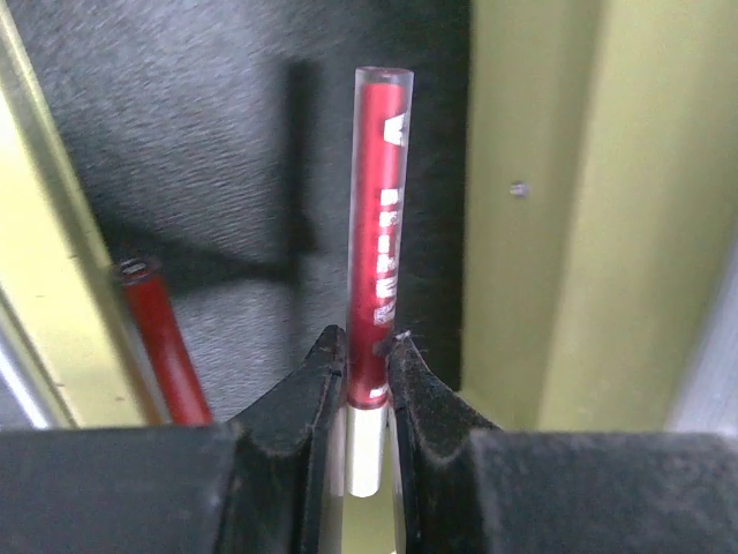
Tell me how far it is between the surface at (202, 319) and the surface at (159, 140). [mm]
about 57 mm
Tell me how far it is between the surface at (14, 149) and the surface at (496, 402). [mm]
about 199 mm
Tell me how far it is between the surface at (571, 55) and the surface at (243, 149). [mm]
about 89 mm
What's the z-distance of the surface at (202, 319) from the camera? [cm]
about 16 cm
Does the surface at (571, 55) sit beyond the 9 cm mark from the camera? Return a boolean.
true
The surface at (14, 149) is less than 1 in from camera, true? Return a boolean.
false
